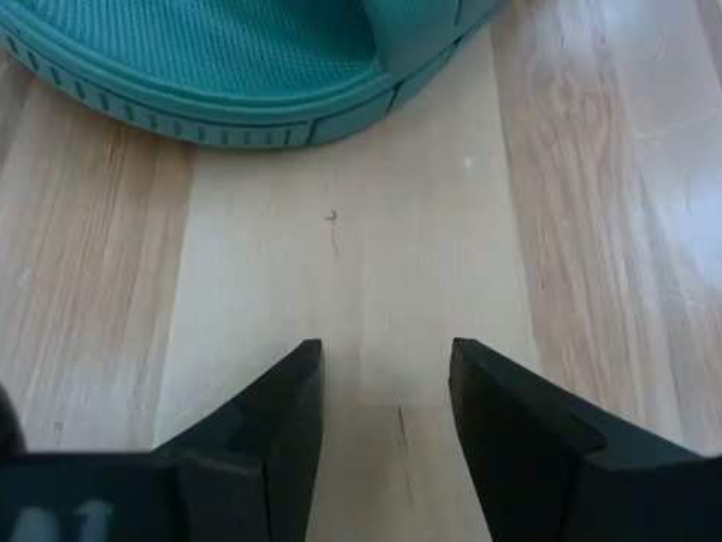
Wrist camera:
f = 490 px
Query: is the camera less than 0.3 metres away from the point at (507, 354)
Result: yes
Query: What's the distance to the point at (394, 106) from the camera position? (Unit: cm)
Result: 14.4 centimetres
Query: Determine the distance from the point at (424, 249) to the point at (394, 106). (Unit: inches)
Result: 1.7 inches
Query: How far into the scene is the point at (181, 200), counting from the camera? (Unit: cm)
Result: 12.7 centimetres
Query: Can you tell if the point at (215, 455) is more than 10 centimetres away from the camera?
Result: no
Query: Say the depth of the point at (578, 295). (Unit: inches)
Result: 5.5 inches
